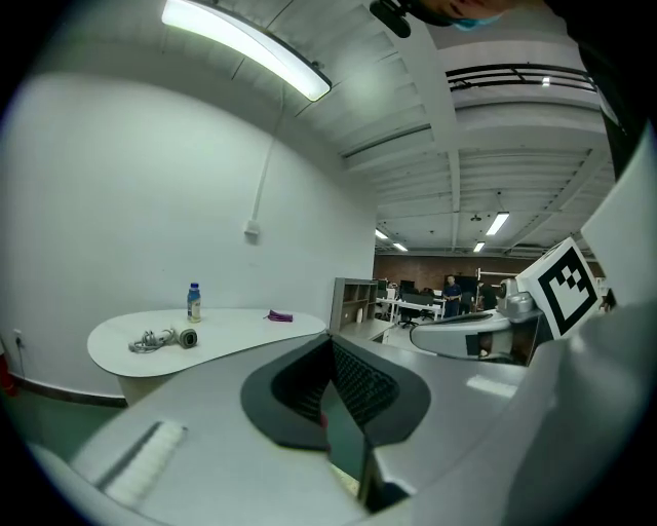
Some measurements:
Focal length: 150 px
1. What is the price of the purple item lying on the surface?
That cannot be determined from the photo.
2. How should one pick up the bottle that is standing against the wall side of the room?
Grip it gently around the middle of its body and lift it straight up, keeping it upright.
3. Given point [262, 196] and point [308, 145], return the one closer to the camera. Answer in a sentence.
Point [262, 196] is closest.
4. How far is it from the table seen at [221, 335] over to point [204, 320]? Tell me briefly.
Around 0.22 meters.
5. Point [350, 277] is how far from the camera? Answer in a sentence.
It's about 2.11 meters away.
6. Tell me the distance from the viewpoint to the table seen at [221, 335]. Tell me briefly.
Roughly 0.61 meters.
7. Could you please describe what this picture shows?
It is a fisheye view of a large indoor workspace with a dark gripper in the foreground, a white table holding a bottle, a bundle of grey items with a cable and a purple item, a black-and-white marker pattern on the right, and desks and a person in the background.
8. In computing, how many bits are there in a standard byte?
Eight bits.
